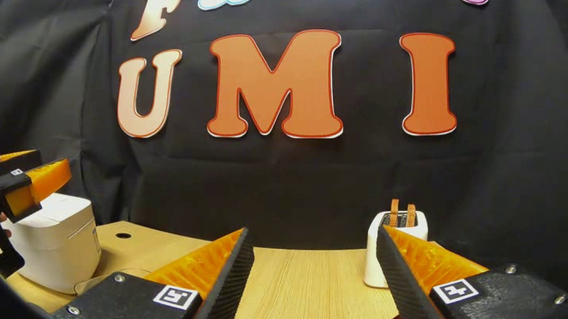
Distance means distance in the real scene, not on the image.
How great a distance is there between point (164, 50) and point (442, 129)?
872 mm

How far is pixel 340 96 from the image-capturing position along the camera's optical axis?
591mm

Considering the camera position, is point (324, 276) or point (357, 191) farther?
point (357, 191)

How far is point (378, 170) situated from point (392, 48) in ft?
1.192

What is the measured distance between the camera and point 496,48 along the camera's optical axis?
1.557ft

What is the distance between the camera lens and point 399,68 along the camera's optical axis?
0.550m

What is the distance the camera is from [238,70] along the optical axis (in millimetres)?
636

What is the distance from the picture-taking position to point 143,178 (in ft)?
2.463

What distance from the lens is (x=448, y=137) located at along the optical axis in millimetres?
552

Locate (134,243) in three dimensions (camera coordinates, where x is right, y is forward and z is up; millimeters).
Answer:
(-473, 664, -323)

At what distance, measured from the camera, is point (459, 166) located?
55.9 cm

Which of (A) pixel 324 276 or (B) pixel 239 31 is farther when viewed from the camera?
(B) pixel 239 31

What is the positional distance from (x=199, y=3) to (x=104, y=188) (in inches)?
33.06

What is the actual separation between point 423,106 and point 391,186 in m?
0.247

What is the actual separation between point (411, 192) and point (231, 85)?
1.905 ft

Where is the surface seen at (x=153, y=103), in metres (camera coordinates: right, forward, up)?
(-0.423, 0.713, 0.186)

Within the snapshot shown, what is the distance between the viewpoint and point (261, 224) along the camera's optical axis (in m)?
0.704

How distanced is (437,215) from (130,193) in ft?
3.320

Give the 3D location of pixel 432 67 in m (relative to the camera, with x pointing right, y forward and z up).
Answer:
(0.384, 0.529, 0.259)

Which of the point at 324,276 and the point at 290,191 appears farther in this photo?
the point at 290,191

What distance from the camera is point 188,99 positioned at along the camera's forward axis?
2.225 feet
